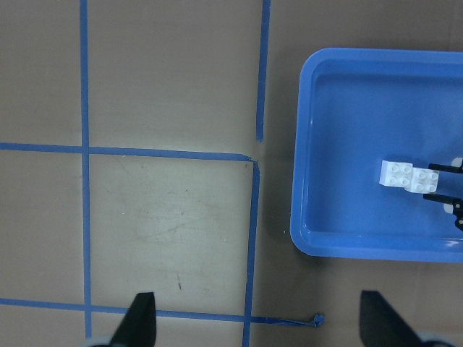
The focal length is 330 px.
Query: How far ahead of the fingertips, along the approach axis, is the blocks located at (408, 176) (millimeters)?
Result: 280 millimeters
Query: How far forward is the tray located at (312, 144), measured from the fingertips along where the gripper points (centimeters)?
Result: 30.3 centimeters
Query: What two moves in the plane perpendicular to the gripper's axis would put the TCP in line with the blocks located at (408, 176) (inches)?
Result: 8.5 inches to the right and 1.0 inches up
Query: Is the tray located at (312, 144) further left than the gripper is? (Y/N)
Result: N
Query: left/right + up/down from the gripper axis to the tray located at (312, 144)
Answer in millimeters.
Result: 95 millimeters to the right and 66 millimeters up
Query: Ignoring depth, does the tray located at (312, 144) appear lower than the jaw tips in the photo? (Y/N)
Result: N
